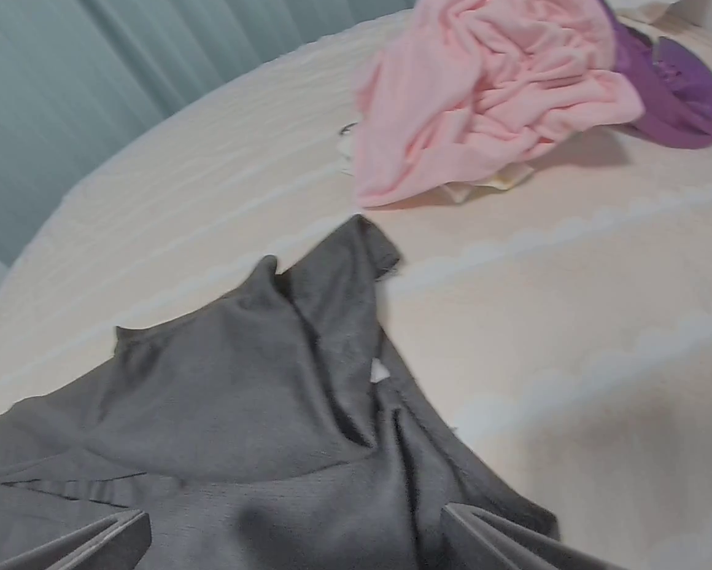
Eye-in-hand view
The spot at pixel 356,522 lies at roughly 0.09 m from the camera.
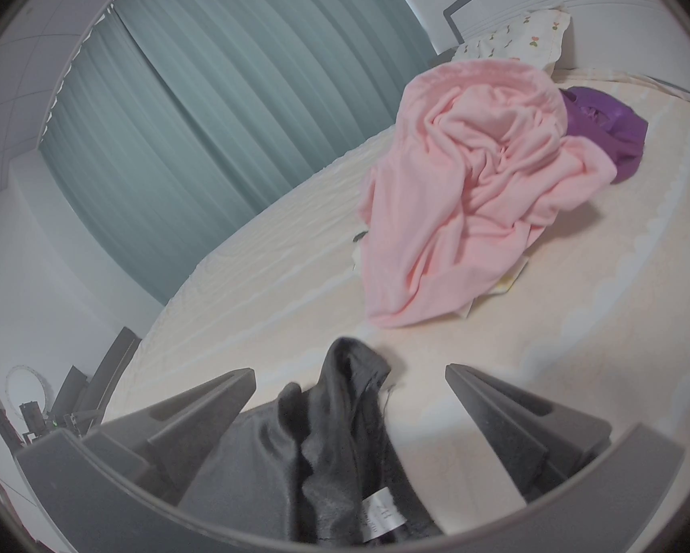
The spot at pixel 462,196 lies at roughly 0.12 m from the camera.
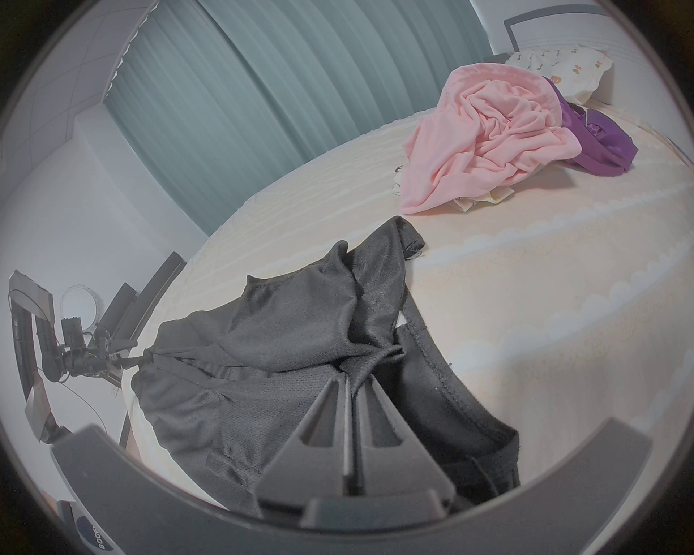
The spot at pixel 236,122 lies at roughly 1.10 m from the camera.
